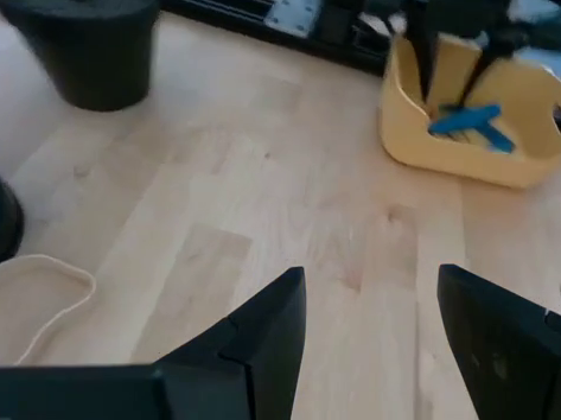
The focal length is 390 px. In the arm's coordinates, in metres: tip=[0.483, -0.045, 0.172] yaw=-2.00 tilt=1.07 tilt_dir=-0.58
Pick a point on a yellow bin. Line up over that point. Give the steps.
Yellow bin: pixel (516, 86)
Where the gripper would land: (278, 414)
Error right in the image ≈ 0.239 m
Error up in the image ≈ 0.346 m
Image right, in the arm's axes = (cos(yaw), sin(yaw)) = (cos(-2.00), sin(-2.00)) = (-0.416, -0.909)
Image up, in the arm's axes = (-sin(yaw), cos(yaw)) = (0.909, -0.416)
Move = error right × image right + error up × image up = 0.239 × (-0.416, -0.909) + 0.346 × (0.909, -0.416) = (0.215, -0.361) m
Goal = tip + move = (0.483, -0.045) + (0.215, -0.361) = (0.698, -0.406) m
Length of the move = √(0.215² + (-0.361)²) = 0.420 m
Lined up before moving (within 0.02 m)? 0.420 ≥ 0.02, so no
